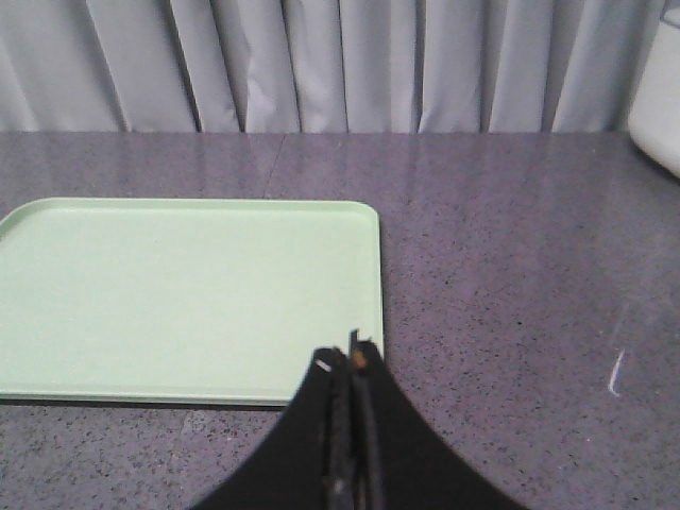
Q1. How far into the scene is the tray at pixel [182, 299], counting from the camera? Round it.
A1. 0.43 m.

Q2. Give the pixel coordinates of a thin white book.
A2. Not in the image.

